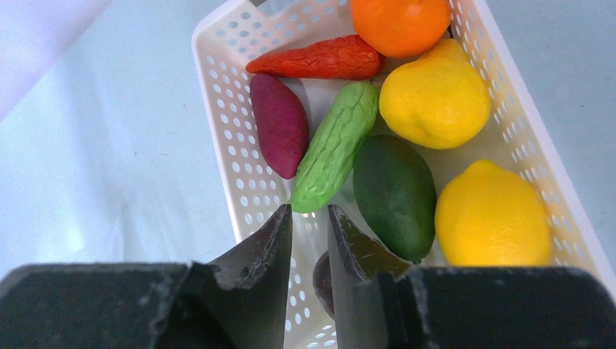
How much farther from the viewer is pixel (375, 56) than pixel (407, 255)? That's about 3.7 centimeters.
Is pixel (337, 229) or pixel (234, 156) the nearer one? The closer one is pixel (337, 229).
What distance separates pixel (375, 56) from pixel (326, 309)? It's about 21.1 centimeters.
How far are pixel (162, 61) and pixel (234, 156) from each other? Around 24.7 centimeters, point to point.
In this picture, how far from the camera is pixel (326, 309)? That's 25.2 centimeters.
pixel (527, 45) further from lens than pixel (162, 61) No.
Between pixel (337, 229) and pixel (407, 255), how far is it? Approximately 13.0 centimeters.
